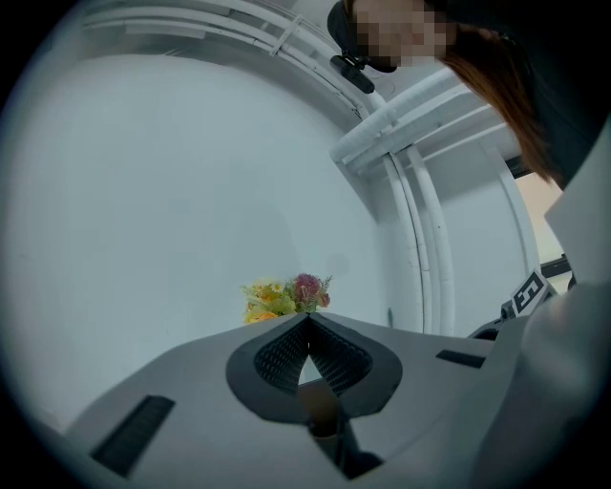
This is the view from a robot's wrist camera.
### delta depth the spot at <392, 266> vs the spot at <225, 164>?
Roughly 0.540 metres farther from the camera.

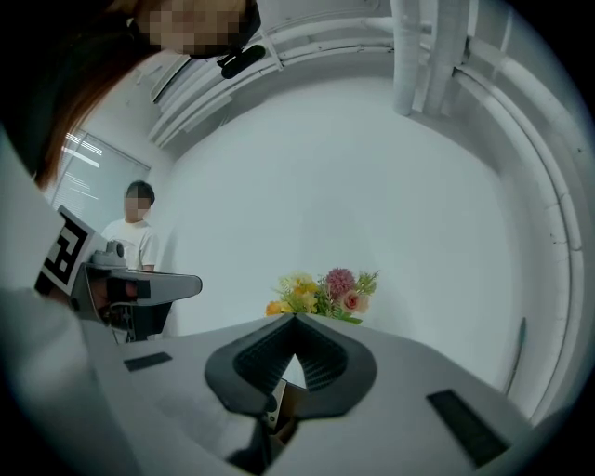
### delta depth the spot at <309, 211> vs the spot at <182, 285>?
Roughly 0.435 metres farther from the camera.

